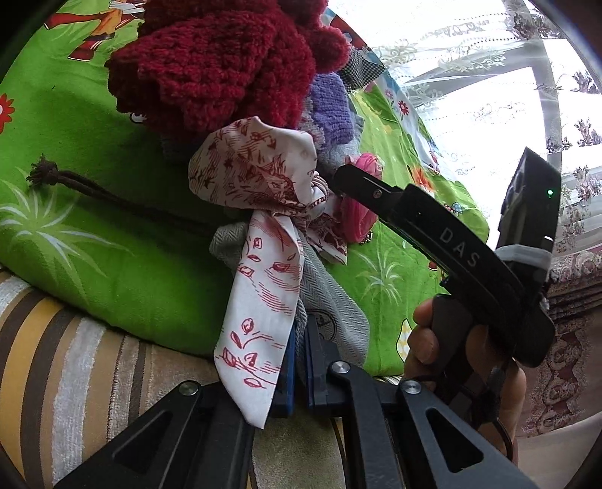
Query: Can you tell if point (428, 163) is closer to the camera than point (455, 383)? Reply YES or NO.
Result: NO
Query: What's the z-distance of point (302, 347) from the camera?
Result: 0.097 m
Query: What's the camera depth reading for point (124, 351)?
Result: 0.067 m
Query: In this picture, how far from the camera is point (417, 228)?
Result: 0.093 m
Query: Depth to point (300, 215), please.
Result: 0.113 m
